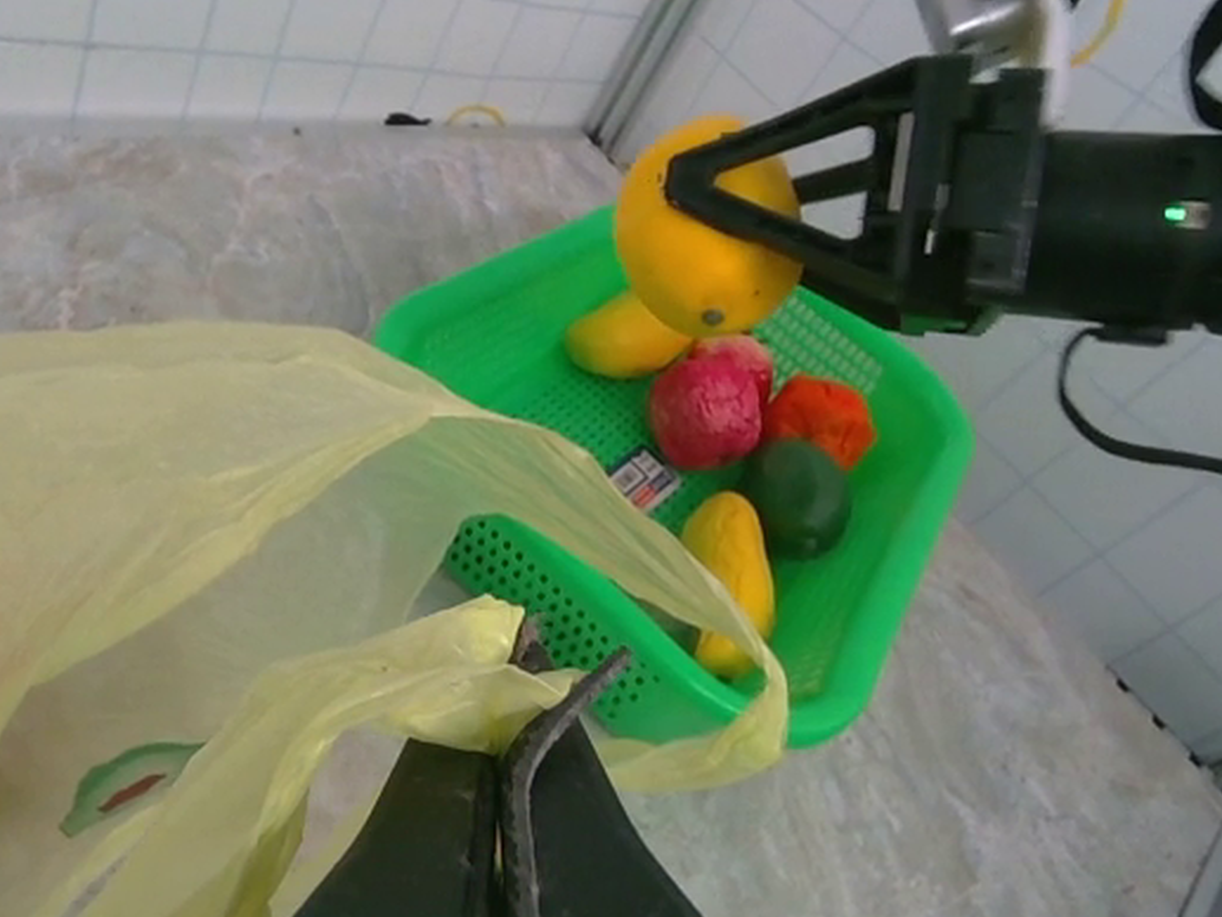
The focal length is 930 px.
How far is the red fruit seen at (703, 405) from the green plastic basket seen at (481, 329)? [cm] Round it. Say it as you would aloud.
Fifteen centimetres.
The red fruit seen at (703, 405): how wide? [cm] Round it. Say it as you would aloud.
Six centimetres.
